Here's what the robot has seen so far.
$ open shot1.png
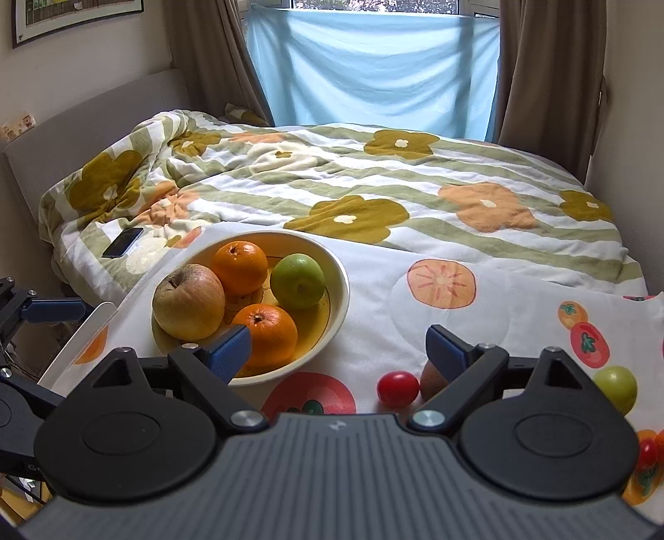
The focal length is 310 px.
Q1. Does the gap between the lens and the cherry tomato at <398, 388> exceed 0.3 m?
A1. No.

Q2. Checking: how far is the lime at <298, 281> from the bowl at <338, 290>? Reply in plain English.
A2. The vector from the lime at <298, 281> to the bowl at <338, 290> has a length of 0.040 m.

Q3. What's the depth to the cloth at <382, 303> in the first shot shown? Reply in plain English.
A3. In camera coordinates, the cloth at <382, 303> in the first shot shown has a depth of 0.316 m.

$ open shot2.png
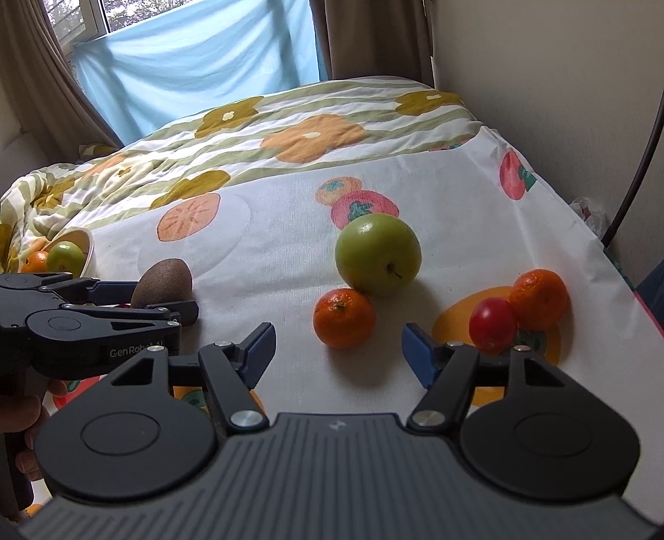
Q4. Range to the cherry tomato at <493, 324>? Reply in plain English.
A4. Seen from the camera, the cherry tomato at <493, 324> lies at a depth of 0.158 m.

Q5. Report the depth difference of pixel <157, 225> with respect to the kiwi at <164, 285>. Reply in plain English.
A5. Along the depth axis, pixel <157, 225> lies beyond the kiwi at <164, 285> by 0.115 m.

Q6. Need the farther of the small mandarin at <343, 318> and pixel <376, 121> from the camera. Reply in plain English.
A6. Of the small mandarin at <343, 318> and pixel <376, 121>, the one sitting further away is pixel <376, 121>.

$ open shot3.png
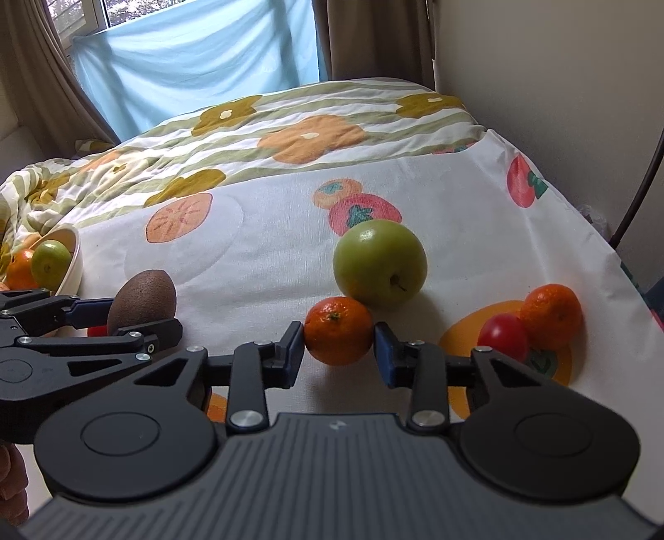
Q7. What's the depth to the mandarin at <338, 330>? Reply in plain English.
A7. From the lens, the mandarin at <338, 330> is about 0.129 m away.

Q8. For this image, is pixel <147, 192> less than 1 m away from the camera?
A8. Yes.

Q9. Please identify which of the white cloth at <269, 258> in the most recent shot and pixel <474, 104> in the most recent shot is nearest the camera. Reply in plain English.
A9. Between the white cloth at <269, 258> in the most recent shot and pixel <474, 104> in the most recent shot, the one closer to the camera is the white cloth at <269, 258> in the most recent shot.

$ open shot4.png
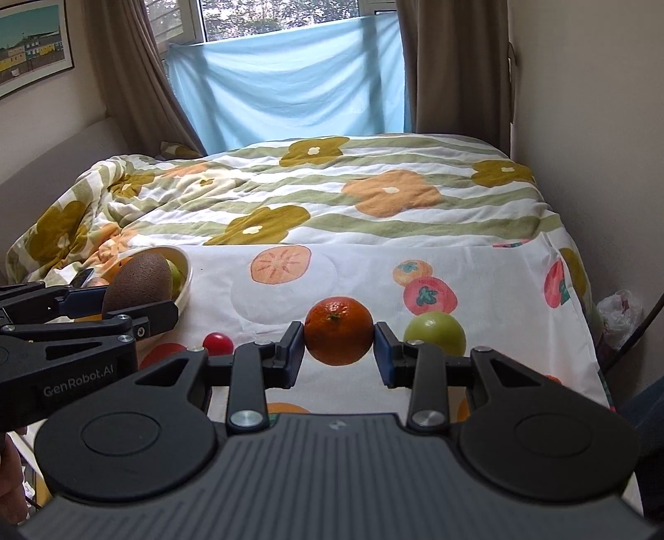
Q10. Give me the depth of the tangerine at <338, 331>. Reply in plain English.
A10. The z-distance from the camera to the tangerine at <338, 331> is 0.129 m.

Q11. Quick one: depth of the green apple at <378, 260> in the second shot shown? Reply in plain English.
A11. Along the camera's viewing axis, the green apple at <378, 260> in the second shot shown is 0.180 m out.

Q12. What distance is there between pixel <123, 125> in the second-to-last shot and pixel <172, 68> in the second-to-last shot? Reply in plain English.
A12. The direct distance between pixel <123, 125> in the second-to-last shot and pixel <172, 68> in the second-to-last shot works out to 0.436 m.

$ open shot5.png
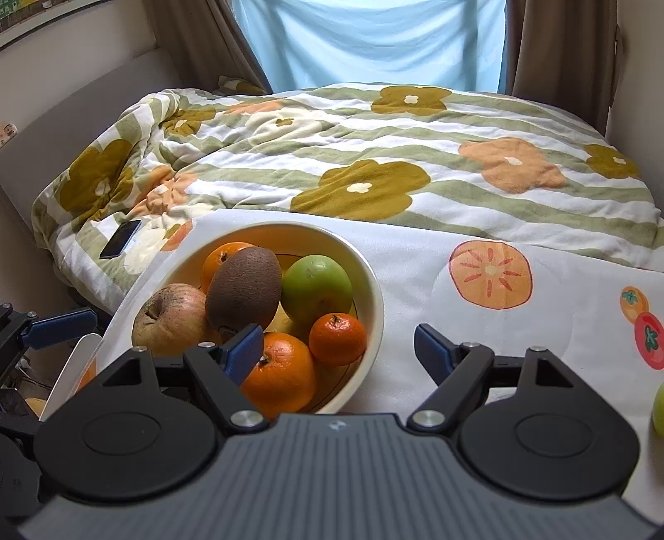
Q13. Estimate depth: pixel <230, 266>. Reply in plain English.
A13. Pixel <230, 266> has a depth from the camera of 0.197 m.

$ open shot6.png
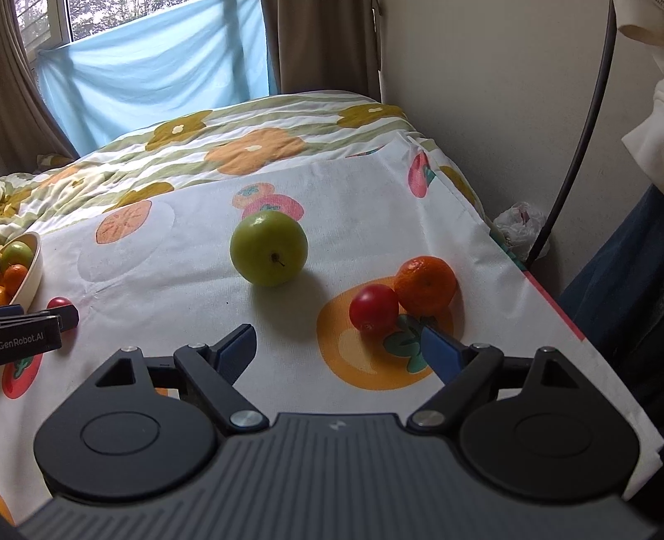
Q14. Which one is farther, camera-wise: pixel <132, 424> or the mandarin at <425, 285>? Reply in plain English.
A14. In this photo, of pixel <132, 424> and the mandarin at <425, 285>, the more distant one is the mandarin at <425, 285>.

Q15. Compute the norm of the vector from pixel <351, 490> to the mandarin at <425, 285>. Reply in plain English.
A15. The 3D distance between pixel <351, 490> and the mandarin at <425, 285> comes to 0.153 m.

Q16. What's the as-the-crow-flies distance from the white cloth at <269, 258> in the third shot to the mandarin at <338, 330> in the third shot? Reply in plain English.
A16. The direct distance between the white cloth at <269, 258> in the third shot and the mandarin at <338, 330> in the third shot works out to 0.121 m.

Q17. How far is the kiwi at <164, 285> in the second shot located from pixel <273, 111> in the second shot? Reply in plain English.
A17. Going straight from the kiwi at <164, 285> in the second shot to pixel <273, 111> in the second shot covers 0.943 m.

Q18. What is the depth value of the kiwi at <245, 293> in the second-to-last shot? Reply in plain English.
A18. The z-distance from the camera to the kiwi at <245, 293> in the second-to-last shot is 0.186 m.

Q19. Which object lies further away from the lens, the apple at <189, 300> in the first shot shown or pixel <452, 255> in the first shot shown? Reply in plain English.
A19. Of the apple at <189, 300> in the first shot shown and pixel <452, 255> in the first shot shown, the camera is farther from pixel <452, 255> in the first shot shown.

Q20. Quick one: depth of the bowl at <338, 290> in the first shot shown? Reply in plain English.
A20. From the lens, the bowl at <338, 290> in the first shot shown is about 0.292 m away.

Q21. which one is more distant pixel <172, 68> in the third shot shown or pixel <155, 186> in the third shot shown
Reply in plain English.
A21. Between pixel <172, 68> in the third shot shown and pixel <155, 186> in the third shot shown, the more distant from the lens is pixel <172, 68> in the third shot shown.

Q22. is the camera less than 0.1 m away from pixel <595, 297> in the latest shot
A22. No.

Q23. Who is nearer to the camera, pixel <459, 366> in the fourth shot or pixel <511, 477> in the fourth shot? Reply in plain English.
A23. Between pixel <459, 366> in the fourth shot and pixel <511, 477> in the fourth shot, the one more in the foreground is pixel <511, 477> in the fourth shot.

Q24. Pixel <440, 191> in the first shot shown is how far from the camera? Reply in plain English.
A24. Pixel <440, 191> in the first shot shown lies at roughly 0.844 m from the camera.

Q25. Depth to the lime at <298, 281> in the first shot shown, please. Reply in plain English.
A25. The range from the camera to the lime at <298, 281> in the first shot shown is 0.278 m.

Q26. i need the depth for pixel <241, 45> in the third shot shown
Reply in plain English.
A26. The estimated depth of pixel <241, 45> in the third shot shown from the camera is 1.184 m.

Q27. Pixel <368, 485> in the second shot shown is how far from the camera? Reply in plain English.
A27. Seen from the camera, pixel <368, 485> in the second shot shown lies at a depth of 0.040 m.

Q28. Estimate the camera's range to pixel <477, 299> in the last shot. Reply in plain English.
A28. Seen from the camera, pixel <477, 299> in the last shot lies at a depth of 0.165 m.

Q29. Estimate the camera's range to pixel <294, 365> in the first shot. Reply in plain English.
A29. The distance from the camera to pixel <294, 365> in the first shot is 0.224 m.

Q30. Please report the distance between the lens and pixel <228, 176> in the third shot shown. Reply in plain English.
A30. The image puts pixel <228, 176> in the third shot shown at a depth of 0.694 m.

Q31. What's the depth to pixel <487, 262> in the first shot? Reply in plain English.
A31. Seen from the camera, pixel <487, 262> in the first shot lies at a depth of 0.623 m.

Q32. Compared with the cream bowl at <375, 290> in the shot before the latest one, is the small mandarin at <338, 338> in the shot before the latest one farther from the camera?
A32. No.

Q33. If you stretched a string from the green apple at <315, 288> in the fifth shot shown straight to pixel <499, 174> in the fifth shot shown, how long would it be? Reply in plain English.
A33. The vector from the green apple at <315, 288> in the fifth shot shown to pixel <499, 174> in the fifth shot shown has a length of 0.621 m.

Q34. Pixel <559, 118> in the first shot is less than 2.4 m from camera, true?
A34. Yes.

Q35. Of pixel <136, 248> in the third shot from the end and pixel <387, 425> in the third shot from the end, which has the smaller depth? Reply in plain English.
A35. Out of pixel <136, 248> in the third shot from the end and pixel <387, 425> in the third shot from the end, closest to the camera is pixel <387, 425> in the third shot from the end.

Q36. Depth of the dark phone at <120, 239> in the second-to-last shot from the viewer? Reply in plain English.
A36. The depth of the dark phone at <120, 239> in the second-to-last shot is 0.674 m.

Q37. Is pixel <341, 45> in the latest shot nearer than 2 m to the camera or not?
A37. Yes.

